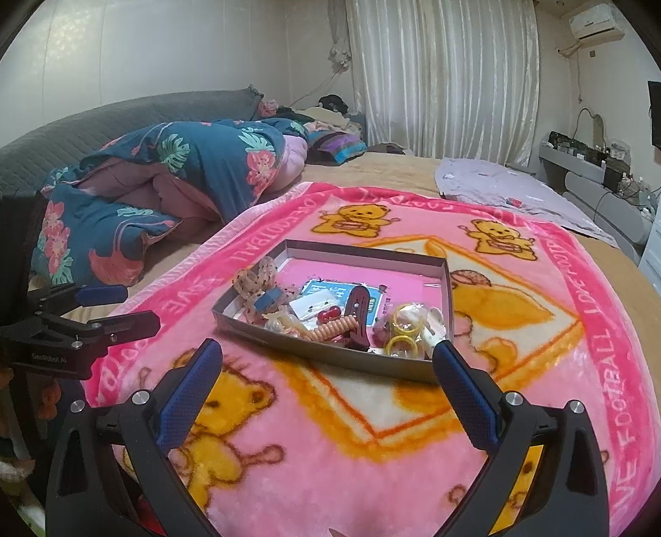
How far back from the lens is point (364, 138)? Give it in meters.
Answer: About 2.507 m from the camera.
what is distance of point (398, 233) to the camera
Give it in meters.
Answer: About 0.575 m.
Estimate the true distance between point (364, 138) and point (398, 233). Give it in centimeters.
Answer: It comes to 233.5 cm.
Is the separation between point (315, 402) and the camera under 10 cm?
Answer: nope
